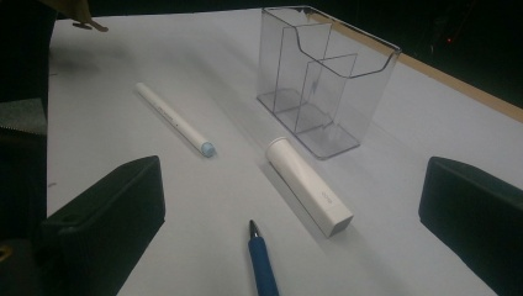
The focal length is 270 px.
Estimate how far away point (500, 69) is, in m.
1.62
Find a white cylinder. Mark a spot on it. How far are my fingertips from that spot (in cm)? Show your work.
Where the fingertips would meet: pixel (282, 163), depth ≈ 11.2 cm
White cylinder: pixel (331, 215), depth ≈ 18.5 cm
Ahead = object depth − fingertip depth = 18.5 − 11.2 = 7.3 cm
Right of the fingertips ≈ 3.9 cm
Down from the fingertips ≈ 4.0 cm
Straight-line distance = √(ahead² + right² + down²) = √(7.3² + 3.9² + 4.0²) = 9.2 cm
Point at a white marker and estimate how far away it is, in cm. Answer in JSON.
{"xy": [200, 143], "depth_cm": 24.2}
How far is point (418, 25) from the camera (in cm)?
154.5
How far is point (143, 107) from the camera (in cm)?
29.5
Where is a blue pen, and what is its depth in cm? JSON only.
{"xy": [265, 281], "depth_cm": 15.7}
